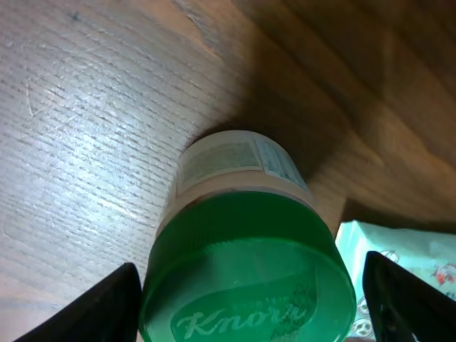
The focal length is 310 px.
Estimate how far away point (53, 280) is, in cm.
18.8
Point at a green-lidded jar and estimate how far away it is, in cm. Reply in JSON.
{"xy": [249, 283], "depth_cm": 8.4}
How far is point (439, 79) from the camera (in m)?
0.147
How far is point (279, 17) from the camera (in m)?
0.130
